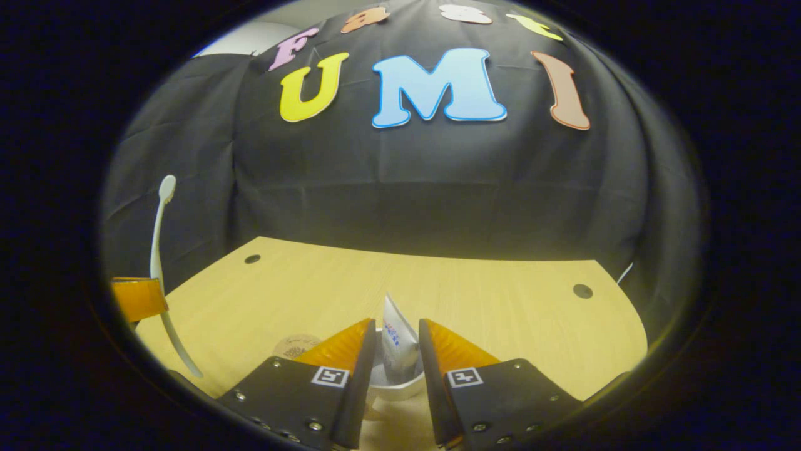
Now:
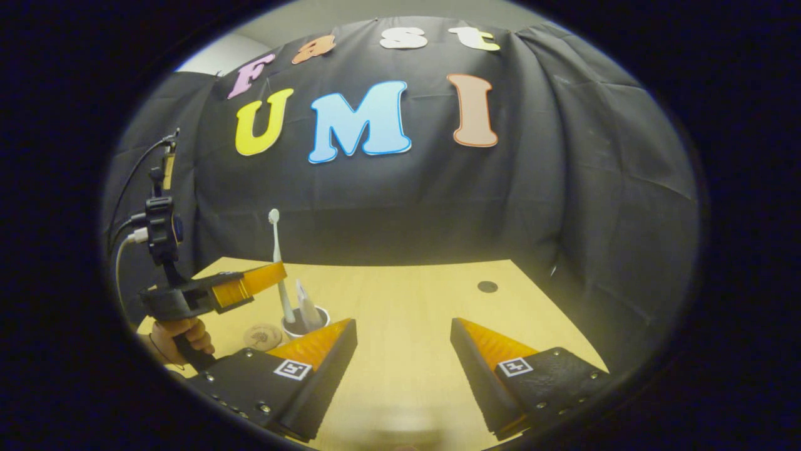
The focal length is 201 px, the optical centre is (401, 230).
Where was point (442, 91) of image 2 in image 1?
[528, 65]
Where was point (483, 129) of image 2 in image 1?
[576, 110]
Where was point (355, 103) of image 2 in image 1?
[429, 66]
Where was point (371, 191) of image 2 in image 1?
[456, 165]
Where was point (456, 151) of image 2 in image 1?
[552, 130]
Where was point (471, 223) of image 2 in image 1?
[564, 215]
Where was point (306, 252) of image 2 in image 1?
[366, 235]
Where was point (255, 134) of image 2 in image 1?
[304, 99]
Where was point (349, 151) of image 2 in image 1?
[427, 115]
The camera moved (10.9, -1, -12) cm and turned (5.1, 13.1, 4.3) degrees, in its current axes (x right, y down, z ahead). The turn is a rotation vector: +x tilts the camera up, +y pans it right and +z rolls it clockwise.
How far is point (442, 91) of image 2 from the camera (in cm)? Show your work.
Match in image 1: (528, 65)
Lens distortion: too large to triangulate
Estimated depth ≈ 51.4 cm
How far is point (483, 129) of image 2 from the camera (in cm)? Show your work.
Match in image 1: (576, 110)
Lens distortion: too large to triangulate
Estimated depth ≈ 53.8 cm
